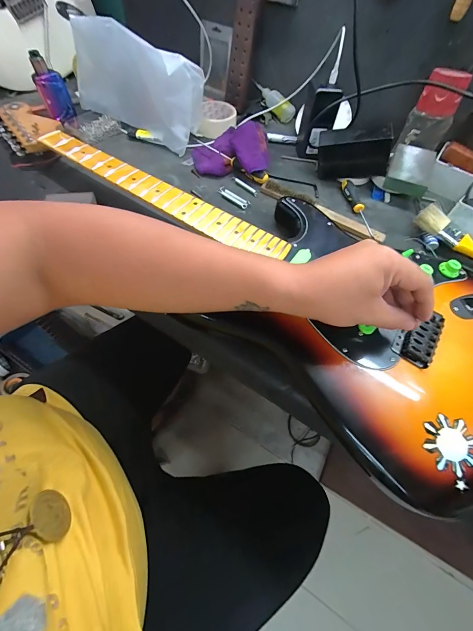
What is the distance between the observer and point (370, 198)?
51.0 centimetres

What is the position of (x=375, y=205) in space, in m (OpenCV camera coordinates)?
(0.262, -0.209, 0.505)

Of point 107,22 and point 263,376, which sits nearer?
point 263,376

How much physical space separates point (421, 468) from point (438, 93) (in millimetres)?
577

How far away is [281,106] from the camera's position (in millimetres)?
612

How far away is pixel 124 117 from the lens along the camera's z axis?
1.896 feet

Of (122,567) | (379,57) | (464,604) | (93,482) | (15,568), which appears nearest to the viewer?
(15,568)

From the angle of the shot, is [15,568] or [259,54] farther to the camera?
[259,54]

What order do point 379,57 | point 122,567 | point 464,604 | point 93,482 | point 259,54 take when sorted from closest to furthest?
point 122,567
point 93,482
point 379,57
point 259,54
point 464,604

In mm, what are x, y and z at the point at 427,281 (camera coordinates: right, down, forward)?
(173, -32, 246)

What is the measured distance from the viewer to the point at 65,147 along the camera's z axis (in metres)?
0.483

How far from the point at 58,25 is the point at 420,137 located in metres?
0.877

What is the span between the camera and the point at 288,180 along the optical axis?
0.529 metres

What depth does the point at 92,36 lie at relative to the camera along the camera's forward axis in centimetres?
49.8

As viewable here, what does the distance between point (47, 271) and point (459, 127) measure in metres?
0.708

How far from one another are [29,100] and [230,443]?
109.8 centimetres

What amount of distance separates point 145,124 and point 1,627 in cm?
70.5

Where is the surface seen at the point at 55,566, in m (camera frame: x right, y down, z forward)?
(-0.149, 0.205, 0.260)

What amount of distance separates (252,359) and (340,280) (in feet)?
0.490

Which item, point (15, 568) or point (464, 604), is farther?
point (464, 604)

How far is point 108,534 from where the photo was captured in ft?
1.035

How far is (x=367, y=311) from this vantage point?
0.259 m

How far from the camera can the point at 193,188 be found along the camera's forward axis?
513 millimetres
